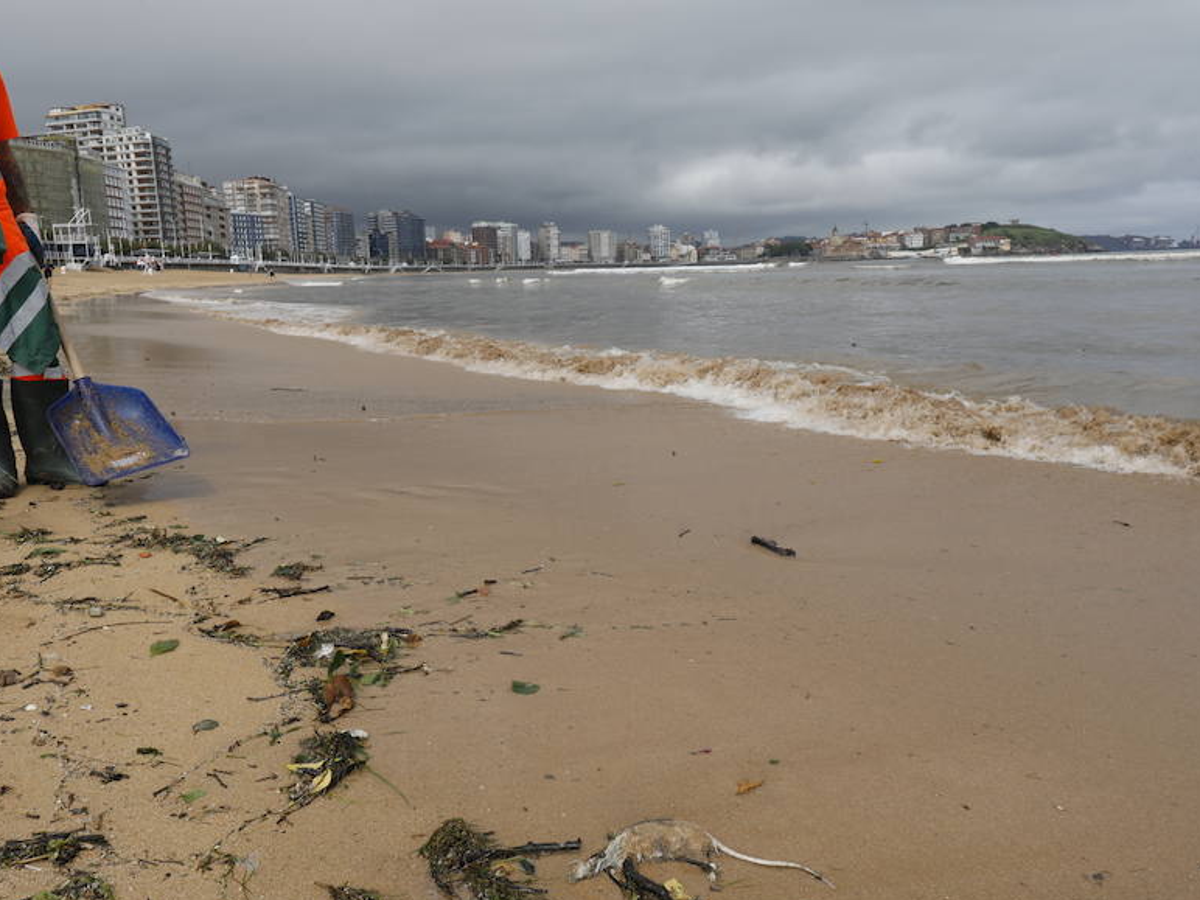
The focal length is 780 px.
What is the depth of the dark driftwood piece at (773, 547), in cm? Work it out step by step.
Endpoints: (749, 537), (796, 556)
Physical size ≈ 24.1 cm
Size in pixels = √((796 - 749)² + (556 - 537)²) = 51 px
Depth = focal length × physical size / size in pixels = 780 × 24.1 / 51 = 368.6 cm
